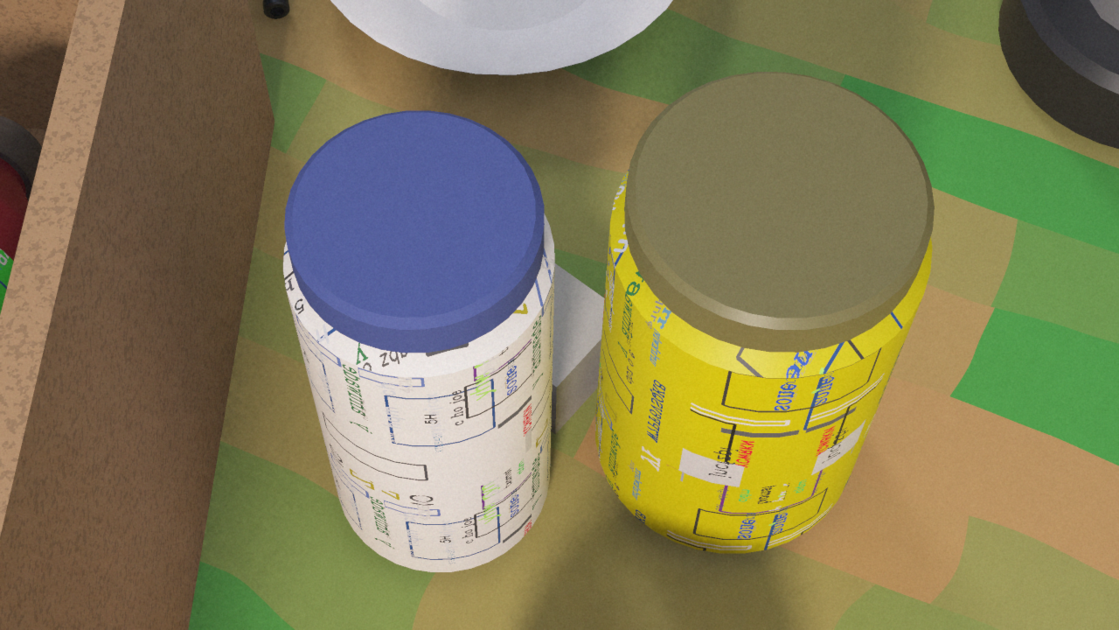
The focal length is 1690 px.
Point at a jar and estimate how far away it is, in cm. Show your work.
Location: (755, 305)
Edges: (607, 252), (892, 368)
Size in the image = √((892 - 607)² + (368 - 252)²) = 308 px
Physical size ≈ 7.8 cm
Depth = focal length × physical size / size in the image = 1690 × 7.8 / 308 = 42.8 cm
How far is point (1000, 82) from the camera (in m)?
0.60
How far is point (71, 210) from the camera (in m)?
0.36
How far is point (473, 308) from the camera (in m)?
0.38
